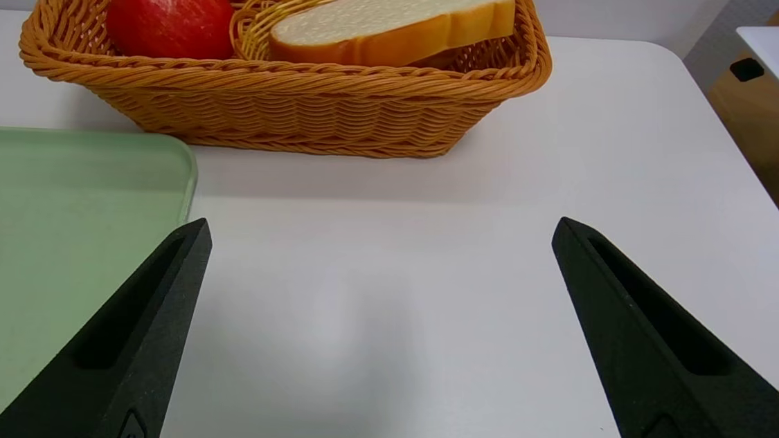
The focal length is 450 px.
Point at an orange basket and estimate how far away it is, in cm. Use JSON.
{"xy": [310, 111], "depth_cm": 27.7}
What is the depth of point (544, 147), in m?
0.35
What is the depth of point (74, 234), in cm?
27.7
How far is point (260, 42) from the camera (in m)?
0.31
